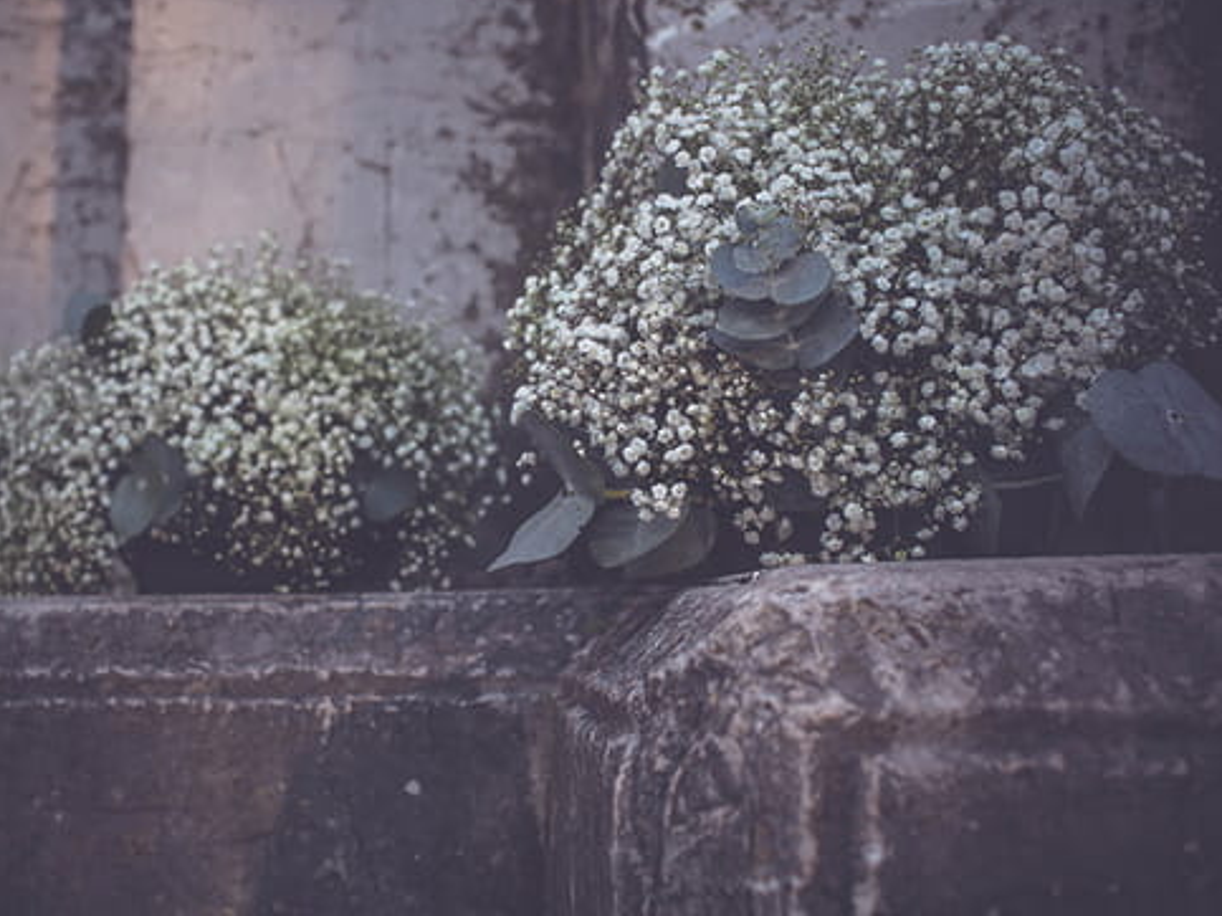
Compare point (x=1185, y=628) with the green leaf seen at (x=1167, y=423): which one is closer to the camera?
point (x=1185, y=628)

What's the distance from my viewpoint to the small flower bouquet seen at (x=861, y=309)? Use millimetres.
671

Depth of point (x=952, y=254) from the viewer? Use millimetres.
674

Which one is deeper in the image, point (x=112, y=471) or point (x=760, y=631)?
point (x=112, y=471)

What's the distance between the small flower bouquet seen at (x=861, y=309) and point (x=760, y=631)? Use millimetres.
166

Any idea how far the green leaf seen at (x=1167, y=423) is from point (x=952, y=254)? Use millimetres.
99

